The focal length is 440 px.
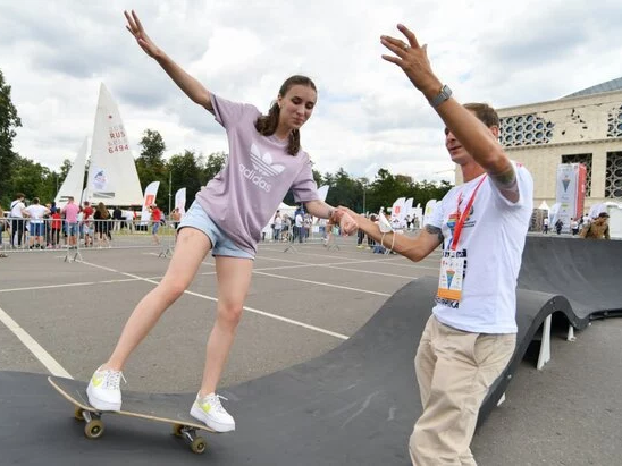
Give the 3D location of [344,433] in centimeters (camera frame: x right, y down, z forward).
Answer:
(19, 119, 265)

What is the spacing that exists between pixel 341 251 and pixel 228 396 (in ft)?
57.9

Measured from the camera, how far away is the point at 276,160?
247cm

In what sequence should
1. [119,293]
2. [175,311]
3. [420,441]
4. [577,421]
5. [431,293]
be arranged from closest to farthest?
[420,441] → [577,421] → [431,293] → [175,311] → [119,293]

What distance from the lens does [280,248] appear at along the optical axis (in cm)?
2022

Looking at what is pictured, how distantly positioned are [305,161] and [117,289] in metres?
6.19

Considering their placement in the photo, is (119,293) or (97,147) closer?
(119,293)

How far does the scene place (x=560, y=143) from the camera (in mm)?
71414

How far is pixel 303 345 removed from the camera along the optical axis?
4879 millimetres

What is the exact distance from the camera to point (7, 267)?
32.9 feet

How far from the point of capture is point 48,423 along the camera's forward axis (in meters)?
2.15

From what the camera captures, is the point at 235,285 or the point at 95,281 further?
the point at 95,281

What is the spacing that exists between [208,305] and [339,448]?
14.9ft

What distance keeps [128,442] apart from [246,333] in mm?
3079

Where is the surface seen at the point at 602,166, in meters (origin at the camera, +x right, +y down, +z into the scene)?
(42.18, -9.77, 69.00)

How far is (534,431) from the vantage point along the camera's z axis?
314cm

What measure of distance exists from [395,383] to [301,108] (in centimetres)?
214

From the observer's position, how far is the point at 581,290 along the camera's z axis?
826cm

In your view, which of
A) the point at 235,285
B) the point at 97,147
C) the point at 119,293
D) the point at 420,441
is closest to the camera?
the point at 420,441

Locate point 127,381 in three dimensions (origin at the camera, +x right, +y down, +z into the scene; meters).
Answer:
(-1.49, 1.21, 3.48)

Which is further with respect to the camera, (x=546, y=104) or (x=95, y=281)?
(x=546, y=104)

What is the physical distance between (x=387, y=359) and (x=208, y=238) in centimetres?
214

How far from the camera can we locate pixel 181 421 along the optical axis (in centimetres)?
222
